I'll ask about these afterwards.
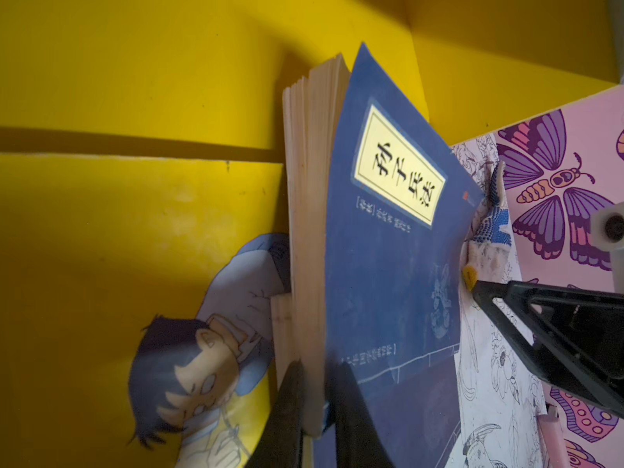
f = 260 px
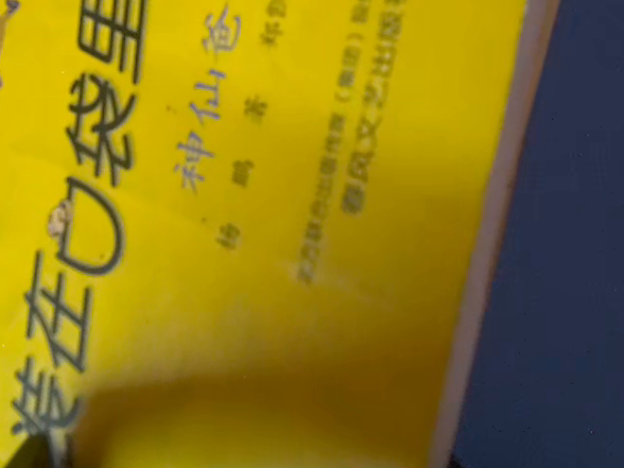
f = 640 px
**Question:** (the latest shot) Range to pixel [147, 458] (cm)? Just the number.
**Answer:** 9.5

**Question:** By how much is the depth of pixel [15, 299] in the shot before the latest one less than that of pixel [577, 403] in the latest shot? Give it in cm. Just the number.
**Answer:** 5.0

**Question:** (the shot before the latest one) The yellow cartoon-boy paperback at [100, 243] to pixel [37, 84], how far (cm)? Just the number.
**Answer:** 4.8

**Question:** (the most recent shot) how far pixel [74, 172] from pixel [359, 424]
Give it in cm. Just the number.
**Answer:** 5.6

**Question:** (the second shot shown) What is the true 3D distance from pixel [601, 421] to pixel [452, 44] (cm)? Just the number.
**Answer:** 6.7

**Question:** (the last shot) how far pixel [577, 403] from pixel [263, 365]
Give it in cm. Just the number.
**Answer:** 5.7

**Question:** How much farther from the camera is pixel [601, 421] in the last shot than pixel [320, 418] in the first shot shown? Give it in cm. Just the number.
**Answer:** 3.0

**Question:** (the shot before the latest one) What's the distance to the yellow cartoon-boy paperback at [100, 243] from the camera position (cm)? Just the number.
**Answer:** 7.6

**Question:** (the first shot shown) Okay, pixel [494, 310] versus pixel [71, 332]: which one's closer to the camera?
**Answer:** pixel [71, 332]

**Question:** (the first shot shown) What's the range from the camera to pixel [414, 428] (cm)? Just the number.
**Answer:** 15.0

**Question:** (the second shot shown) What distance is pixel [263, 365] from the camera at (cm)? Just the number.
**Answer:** 8.6

